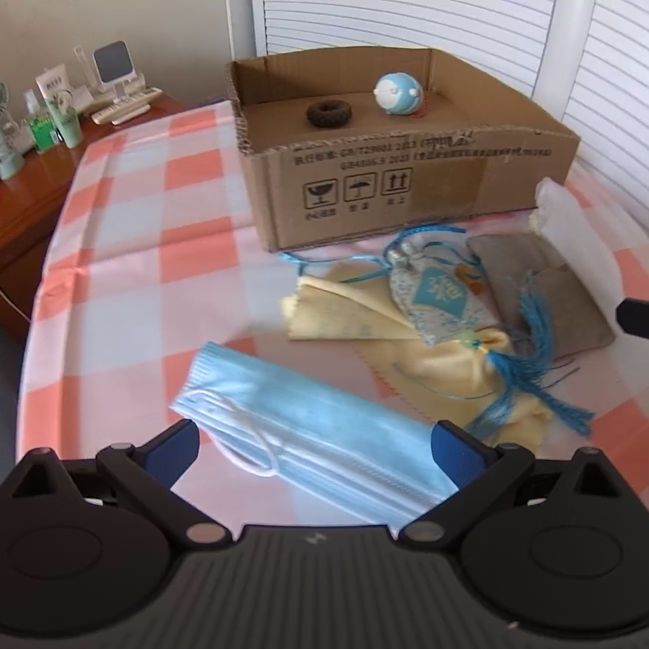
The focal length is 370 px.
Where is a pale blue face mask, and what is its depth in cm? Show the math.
Pixel: (315, 430)
Edge pixels: (299, 488), (339, 389)
Size in pixels = √((339 - 299)² + (488 - 389)²) = 107 px
Physical size ≈ 5.1 cm
Depth = focal length · physical size / size in pixels = 370 · 5.1 / 107 = 17.6 cm
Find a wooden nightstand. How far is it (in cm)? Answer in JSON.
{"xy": [20, 195], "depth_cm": 42.0}
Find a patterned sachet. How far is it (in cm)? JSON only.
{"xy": [440, 300], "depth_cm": 18.6}
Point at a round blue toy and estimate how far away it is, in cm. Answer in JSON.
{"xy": [398, 94], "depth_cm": 30.1}
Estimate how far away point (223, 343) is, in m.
0.208
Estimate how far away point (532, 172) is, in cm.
22.7
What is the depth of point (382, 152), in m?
0.191
